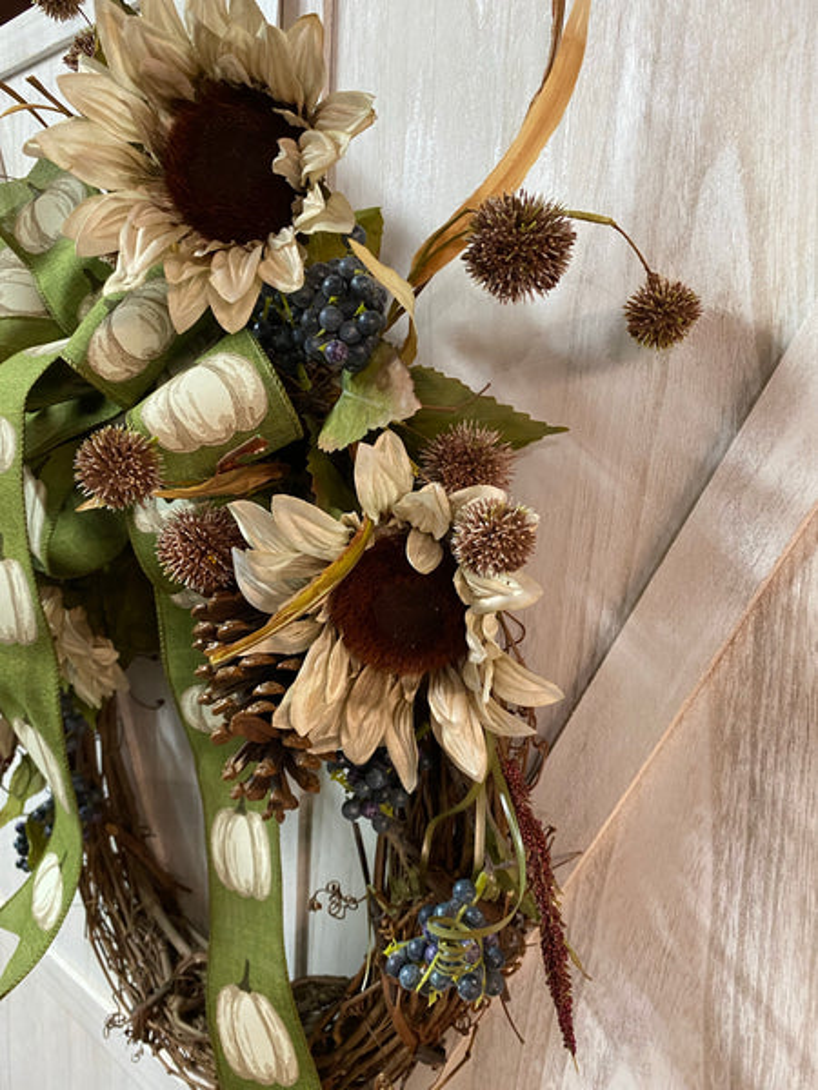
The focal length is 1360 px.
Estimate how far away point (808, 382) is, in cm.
82.4
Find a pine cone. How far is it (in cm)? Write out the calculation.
Location: (253, 707)
Endpoints: (217, 593), (282, 820)
Size in the image = sqrt((282 - 217)^2 + (820 - 593)^2) = 236 px
True size ≈ 14.0 cm
Depth = focal length * true size / size in the image = 1360 * 14.0 / 236 = 80.7 cm
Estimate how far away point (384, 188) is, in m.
0.956
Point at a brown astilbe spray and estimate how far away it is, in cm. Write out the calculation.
Location: (546, 903)
Endpoints: (513, 762), (575, 1052)
Size in the image = sqrt((575 - 513)^2 + (1052 - 762)^2) = 297 px
True size ≈ 17.5 cm
Depth = focal length * true size / size in the image = 1360 * 17.5 / 297 = 80.1 cm
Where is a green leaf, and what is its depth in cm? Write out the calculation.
Location: (466, 407)
Endpoints: (420, 402), (564, 431)
Size in the image = sqrt((564 - 420)^2 + (431 - 402)^2) = 147 px
True size ≈ 8.9 cm
Depth = focal length * true size / size in the image = 1360 * 8.9 / 147 = 82.3 cm
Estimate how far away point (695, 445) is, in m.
0.873
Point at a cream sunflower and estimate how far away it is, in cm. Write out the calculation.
Location: (391, 622)
Endpoints: (297, 498), (486, 771)
Size in the image = sqrt((486 - 297)^2 + (771 - 498)^2) = 332 px
True size ≈ 18.9 cm
Depth = focal length * true size / size in the image = 1360 * 18.9 / 332 = 77.4 cm
